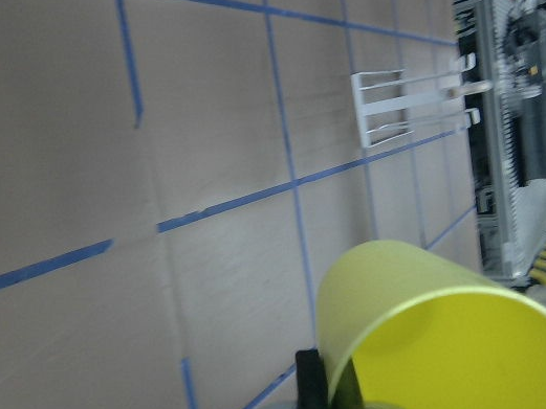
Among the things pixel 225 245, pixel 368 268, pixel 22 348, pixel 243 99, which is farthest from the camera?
pixel 243 99

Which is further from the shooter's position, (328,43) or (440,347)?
(328,43)

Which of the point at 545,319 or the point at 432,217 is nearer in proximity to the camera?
the point at 545,319

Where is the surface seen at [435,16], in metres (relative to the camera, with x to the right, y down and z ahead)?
(0.429, -0.499, 1.275)

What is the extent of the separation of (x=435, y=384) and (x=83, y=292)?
0.322 metres

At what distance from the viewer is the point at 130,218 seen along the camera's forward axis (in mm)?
464

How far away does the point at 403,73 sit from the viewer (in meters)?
1.071

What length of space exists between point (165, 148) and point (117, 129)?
58mm

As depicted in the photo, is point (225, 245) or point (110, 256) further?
point (225, 245)

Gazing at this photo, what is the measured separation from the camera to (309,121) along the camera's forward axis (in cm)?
73.9

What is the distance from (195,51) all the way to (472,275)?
1.554 feet

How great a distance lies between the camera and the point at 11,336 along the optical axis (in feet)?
1.210

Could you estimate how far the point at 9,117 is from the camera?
0.381 metres

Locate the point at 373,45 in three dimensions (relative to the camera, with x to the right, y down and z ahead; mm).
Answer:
(197, -312, 948)

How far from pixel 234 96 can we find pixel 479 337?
1.559 feet

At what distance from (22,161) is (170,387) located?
0.257m

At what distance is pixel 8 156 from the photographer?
378 mm

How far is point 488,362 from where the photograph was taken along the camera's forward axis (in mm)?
174

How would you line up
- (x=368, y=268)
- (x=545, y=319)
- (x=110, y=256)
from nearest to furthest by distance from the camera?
(x=545, y=319) → (x=368, y=268) → (x=110, y=256)

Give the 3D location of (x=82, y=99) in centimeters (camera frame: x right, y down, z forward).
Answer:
(-16.8, -9.2, 43.2)

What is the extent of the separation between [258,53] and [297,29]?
4.58 inches

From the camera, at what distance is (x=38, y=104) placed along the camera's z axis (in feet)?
1.313

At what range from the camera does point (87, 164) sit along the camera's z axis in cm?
43.1
